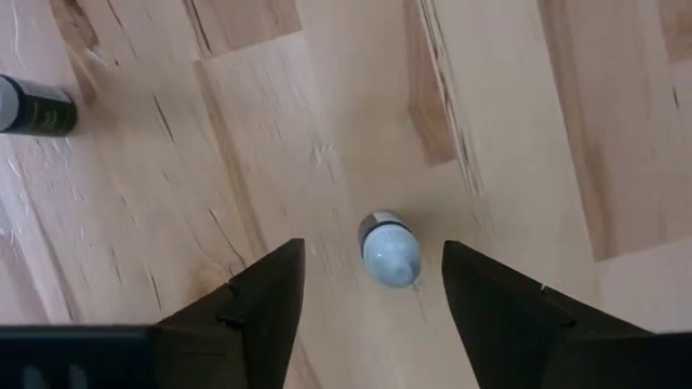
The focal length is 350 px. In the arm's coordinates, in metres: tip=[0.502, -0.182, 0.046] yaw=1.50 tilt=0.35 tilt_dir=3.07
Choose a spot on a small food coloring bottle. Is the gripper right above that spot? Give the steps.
Small food coloring bottle: pixel (389, 249)
Going straight down, the gripper lands at: (381, 258)
Offset right in the picture: about 0.002 m
Offset up in the picture: about 0.004 m
Picture right, in the arm's axes = (cos(yaw), sin(yaw)) = (cos(1.50), sin(1.50)) = (0.071, 0.997)
Picture up, in the arm's axes = (-sin(yaw), cos(yaw)) = (-0.997, 0.071)
Move = offset right * picture right + offset up * picture up = 0.002 * (0.071, 0.997) + 0.004 * (-0.997, 0.071) = (-0.004, 0.002) m
Target = tip + move = (0.502, -0.182) + (-0.004, 0.002) = (0.498, -0.180) m
Length of the move = sqrt((-0.004)^2 + 0.002^2) = 0.004 m
Lined up (within 0.02 m)? 0.004 < 0.02, so yes
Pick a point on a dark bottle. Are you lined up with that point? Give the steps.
Dark bottle: pixel (32, 108)
Going straight down, the gripper lands at: (381, 258)
Offset right in the picture: about -0.115 m
Offset up in the picture: about 0.050 m
Picture right, in the arm's axes = (cos(yaw), sin(yaw)) = (cos(1.50), sin(1.50)) = (0.071, 0.997)
Picture up, in the arm's axes = (-sin(yaw), cos(yaw)) = (-0.997, 0.071)
Move = offset right * picture right + offset up * picture up = -0.115 * (0.071, 0.997) + 0.050 * (-0.997, 0.071) = (-0.058, -0.111) m
Target = tip + move = (0.502, -0.182) + (-0.058, -0.111) = (0.444, -0.293) m
Length of the move = sqrt((-0.058)^2 + (-0.111)^2) = 0.125 m
Lined up (within 0.02 m)? 0.125 >= 0.02, so no
